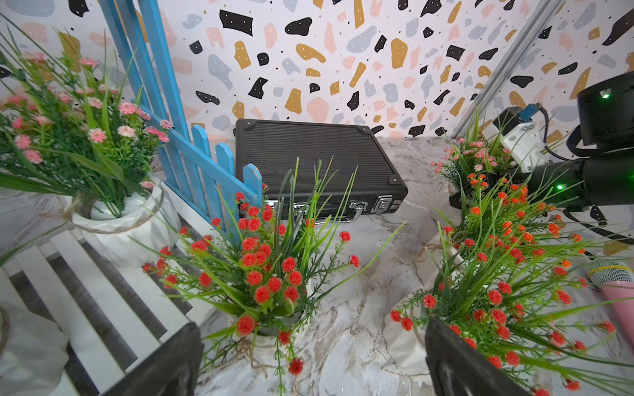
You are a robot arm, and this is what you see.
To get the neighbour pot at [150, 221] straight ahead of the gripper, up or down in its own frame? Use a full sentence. For pointing at the neighbour pot at [150, 221], the required vertical shift in the end effector's frame is down.
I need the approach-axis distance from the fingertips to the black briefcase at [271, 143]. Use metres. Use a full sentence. In the pointing direction, the distance still to close between the jaws and the black briefcase at [271, 143] is 0.337 metres.
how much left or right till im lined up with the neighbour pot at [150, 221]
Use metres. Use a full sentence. The side offset from the fingertips to the neighbour pot at [150, 221] works out to 0.177 metres to the left.
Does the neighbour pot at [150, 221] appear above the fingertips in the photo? Yes.
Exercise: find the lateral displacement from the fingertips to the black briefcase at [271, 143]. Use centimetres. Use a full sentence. The left-right offset of the black briefcase at [271, 143] with respect to the end effector is 7.4 centimetres to the left.
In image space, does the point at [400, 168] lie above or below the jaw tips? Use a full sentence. The point at [400, 168] appears above the jaw tips in the photo.
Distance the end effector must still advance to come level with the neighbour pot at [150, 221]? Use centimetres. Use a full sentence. Counting only the direction the gripper points, the neighbour pot at [150, 221] is ahead of the jaw tips by 14.5 centimetres.
